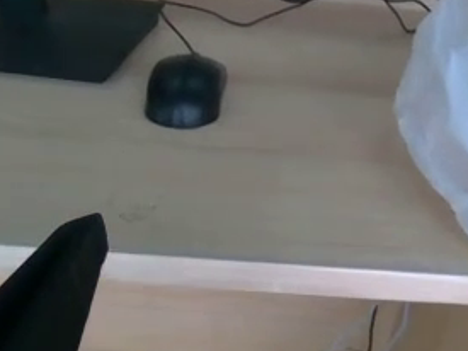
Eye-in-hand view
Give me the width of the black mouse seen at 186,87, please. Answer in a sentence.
The black mouse seen at 186,87 has a width of 4.9 cm.
